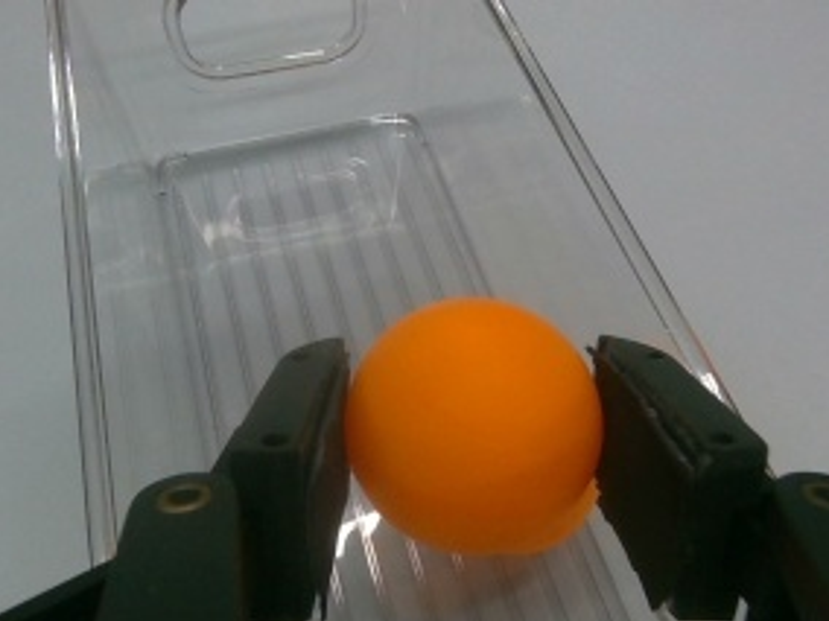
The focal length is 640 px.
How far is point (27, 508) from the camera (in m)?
0.17
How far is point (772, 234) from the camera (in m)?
0.21
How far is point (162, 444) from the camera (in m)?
0.17
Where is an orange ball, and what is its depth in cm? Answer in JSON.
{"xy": [474, 409], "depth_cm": 8.8}
